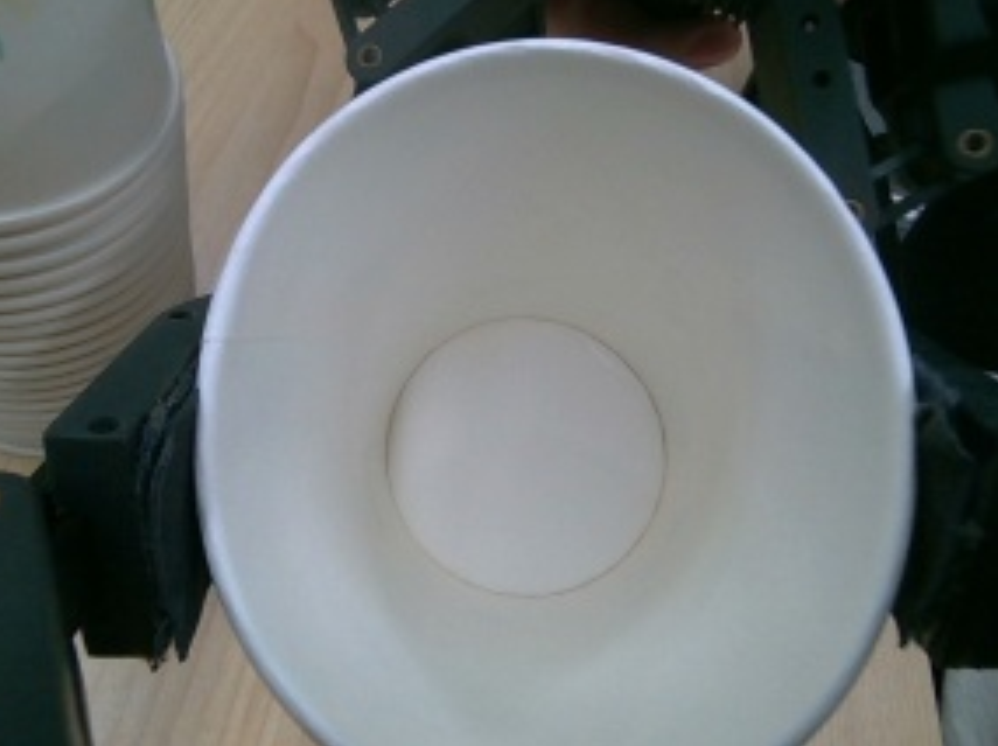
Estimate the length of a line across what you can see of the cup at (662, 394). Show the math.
Physical size ≈ 7.1 cm
Opposite edges: (201, 394), (912, 394)
Size in pixels = 912 - 201 = 711 px
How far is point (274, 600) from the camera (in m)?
0.07
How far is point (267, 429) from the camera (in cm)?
8.4
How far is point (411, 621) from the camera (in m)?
0.09
